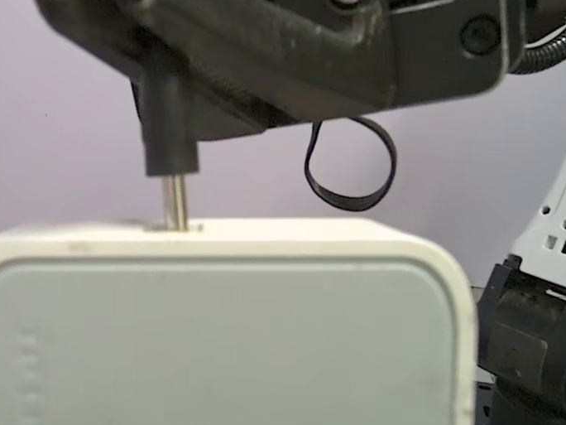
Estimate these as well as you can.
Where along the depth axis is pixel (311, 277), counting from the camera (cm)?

7.4 cm

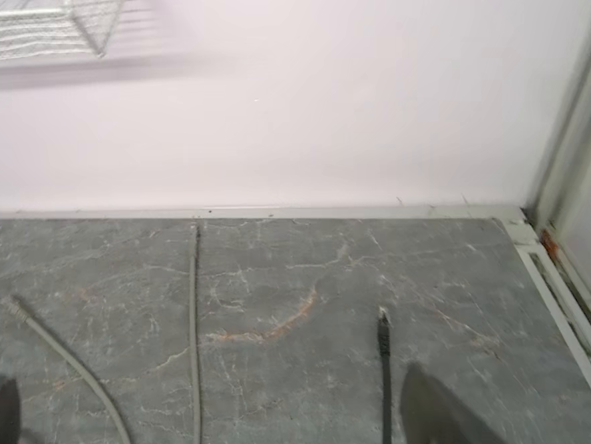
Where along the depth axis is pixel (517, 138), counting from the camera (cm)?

54.4 cm

